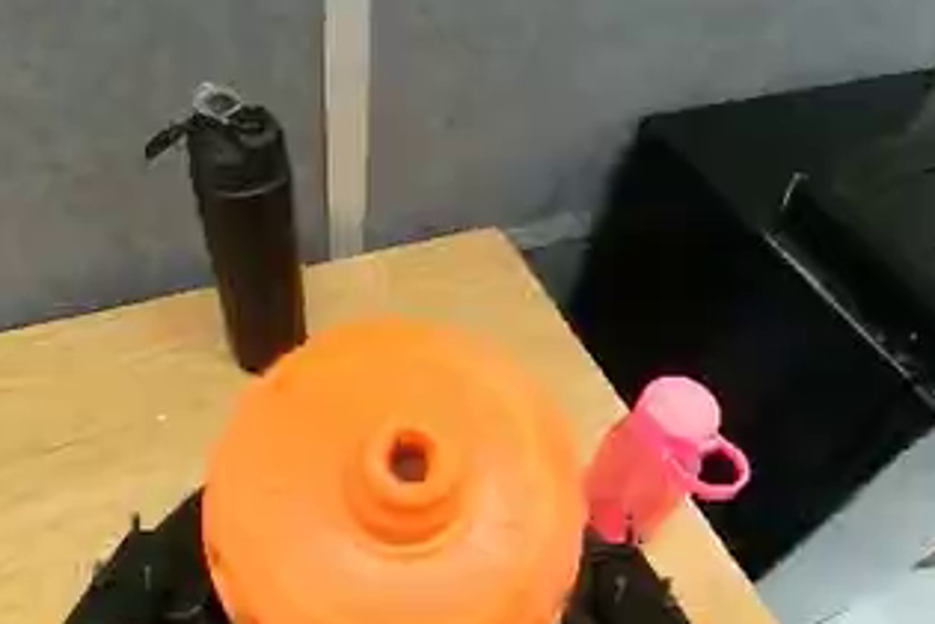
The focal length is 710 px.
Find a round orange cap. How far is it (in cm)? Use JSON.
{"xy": [396, 494], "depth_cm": 10.3}
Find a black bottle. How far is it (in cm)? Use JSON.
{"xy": [238, 147], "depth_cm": 46.5}
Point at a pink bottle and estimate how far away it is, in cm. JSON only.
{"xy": [645, 465], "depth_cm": 44.8}
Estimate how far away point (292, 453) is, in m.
0.115
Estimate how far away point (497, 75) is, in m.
0.674
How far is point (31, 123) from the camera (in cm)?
55.5
